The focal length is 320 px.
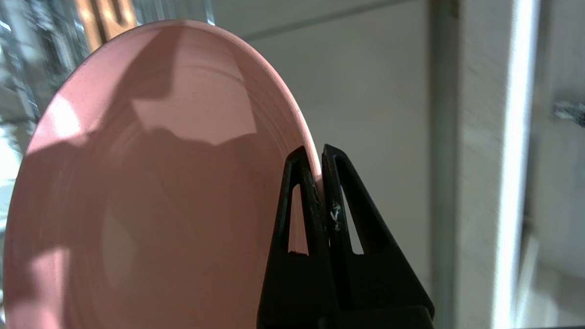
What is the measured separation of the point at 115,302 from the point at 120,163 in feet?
0.257

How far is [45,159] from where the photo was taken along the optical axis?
0.596 ft

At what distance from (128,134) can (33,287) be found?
97 millimetres

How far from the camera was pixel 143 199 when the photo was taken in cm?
18.4

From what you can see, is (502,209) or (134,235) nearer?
(134,235)

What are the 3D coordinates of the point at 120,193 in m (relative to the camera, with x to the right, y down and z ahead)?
(-0.101, 0.017, 0.188)

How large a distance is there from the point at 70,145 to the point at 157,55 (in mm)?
77

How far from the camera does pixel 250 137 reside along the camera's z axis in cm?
15.2

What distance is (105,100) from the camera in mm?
180

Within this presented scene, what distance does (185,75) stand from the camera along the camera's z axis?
166mm

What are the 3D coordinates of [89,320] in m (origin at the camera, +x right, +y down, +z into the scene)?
(-0.113, 0.087, 0.177)

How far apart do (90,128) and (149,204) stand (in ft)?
0.182

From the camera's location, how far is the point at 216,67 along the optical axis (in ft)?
0.509

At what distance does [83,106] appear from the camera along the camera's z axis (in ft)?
0.592

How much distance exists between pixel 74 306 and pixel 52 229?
0.045m

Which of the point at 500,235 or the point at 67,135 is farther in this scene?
the point at 500,235

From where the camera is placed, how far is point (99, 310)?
0.179 meters

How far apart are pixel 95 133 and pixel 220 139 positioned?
82 mm

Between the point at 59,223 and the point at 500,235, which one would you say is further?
the point at 500,235

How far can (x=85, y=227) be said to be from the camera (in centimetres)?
18.9

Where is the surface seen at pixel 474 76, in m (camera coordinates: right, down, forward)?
(0.157, -0.076, 0.273)
